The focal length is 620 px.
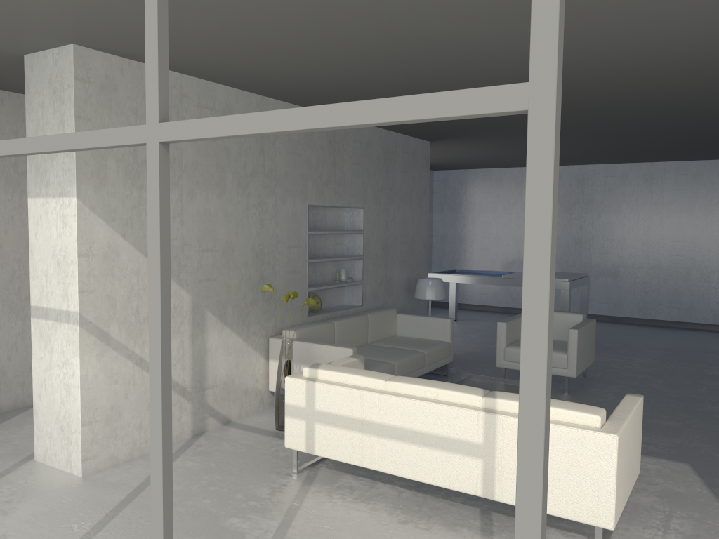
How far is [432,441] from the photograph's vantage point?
10.6 feet

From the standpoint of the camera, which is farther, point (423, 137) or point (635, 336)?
point (635, 336)

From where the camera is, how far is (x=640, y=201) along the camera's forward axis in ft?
31.3

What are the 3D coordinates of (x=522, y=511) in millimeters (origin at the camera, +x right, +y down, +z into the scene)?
(305, 454, 1164)

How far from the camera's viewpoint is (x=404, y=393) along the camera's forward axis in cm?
339

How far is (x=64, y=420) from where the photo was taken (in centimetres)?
373

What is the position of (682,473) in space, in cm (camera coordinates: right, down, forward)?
(200, 126, 385)

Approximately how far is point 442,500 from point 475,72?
264 cm

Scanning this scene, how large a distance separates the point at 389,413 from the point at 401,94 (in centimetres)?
252

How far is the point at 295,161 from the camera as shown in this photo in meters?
5.25

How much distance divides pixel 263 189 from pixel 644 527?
343 cm

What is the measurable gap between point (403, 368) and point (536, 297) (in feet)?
13.8

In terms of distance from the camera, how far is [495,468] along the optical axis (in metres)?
3.07

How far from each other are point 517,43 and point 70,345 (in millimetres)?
3071

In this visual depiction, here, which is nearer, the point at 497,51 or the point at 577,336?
the point at 497,51

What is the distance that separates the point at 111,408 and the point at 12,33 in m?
2.19

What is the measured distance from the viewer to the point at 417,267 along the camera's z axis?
7.29 m

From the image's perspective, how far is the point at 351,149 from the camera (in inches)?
235

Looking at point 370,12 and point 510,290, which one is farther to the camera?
point 510,290

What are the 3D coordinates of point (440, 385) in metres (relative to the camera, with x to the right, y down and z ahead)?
(0.43, 0.62, 3.32)

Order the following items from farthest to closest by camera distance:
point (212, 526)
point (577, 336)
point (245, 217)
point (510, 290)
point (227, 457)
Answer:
point (510, 290) → point (577, 336) → point (245, 217) → point (227, 457) → point (212, 526)

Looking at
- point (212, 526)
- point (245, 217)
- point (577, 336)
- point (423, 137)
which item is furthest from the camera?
point (423, 137)

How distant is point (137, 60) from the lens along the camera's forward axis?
3.83m
